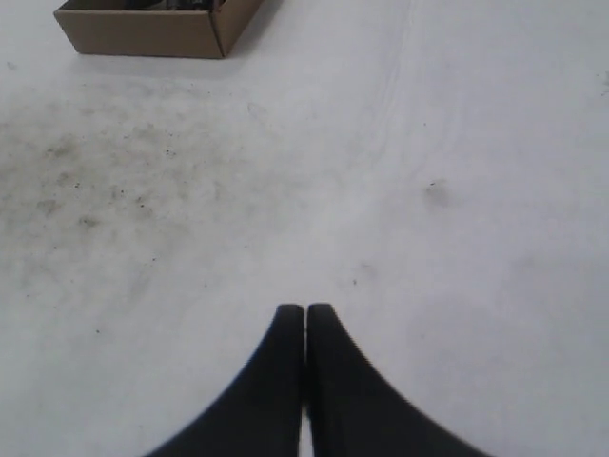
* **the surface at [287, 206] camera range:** 0.277 m.
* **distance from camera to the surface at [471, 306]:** 0.220 m.
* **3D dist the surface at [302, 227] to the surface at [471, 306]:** 0.098 m.
